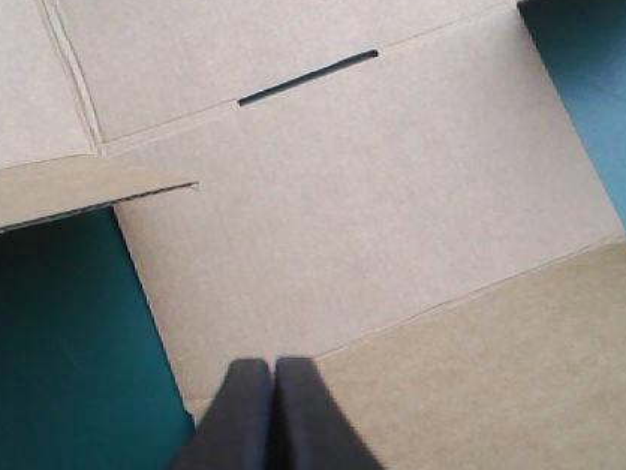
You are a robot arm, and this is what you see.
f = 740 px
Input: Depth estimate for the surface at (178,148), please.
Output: 28.4 cm
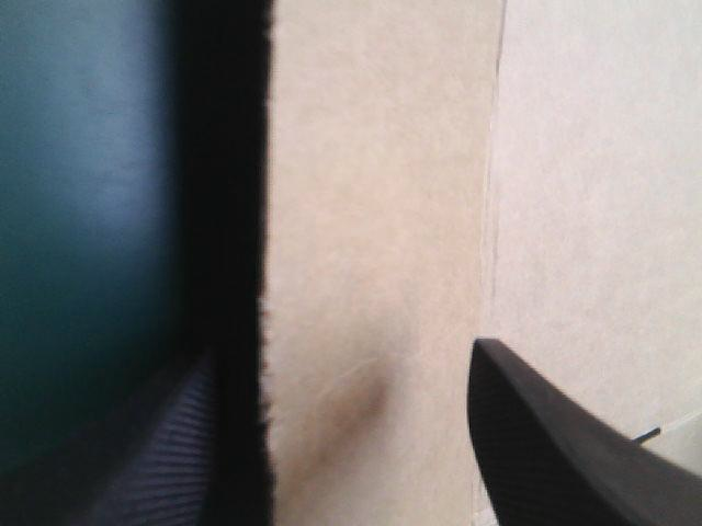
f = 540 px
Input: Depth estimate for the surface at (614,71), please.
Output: 19.7 cm
